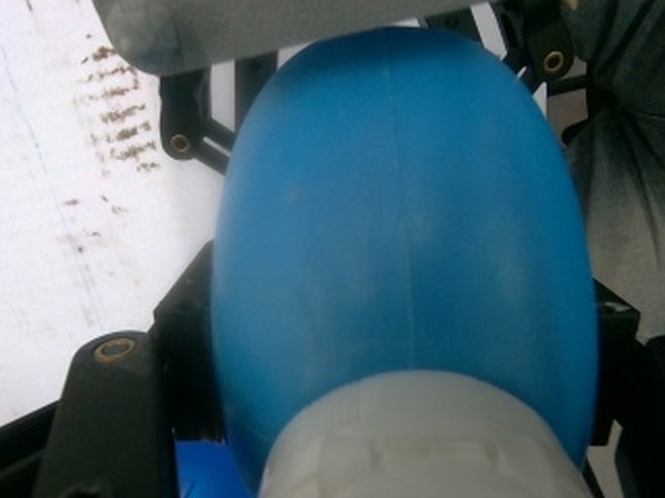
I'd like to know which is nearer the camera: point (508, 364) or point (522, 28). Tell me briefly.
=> Of point (508, 364) and point (522, 28), the one in front from the camera's view is point (508, 364).
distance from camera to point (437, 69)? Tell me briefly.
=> Point (437, 69) sits 6.8 centimetres from the camera.
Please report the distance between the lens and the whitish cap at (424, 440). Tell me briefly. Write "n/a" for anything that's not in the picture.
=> The whitish cap at (424, 440) has a depth from the camera of 4.9 centimetres.
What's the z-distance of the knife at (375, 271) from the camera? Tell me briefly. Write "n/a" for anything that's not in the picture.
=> n/a
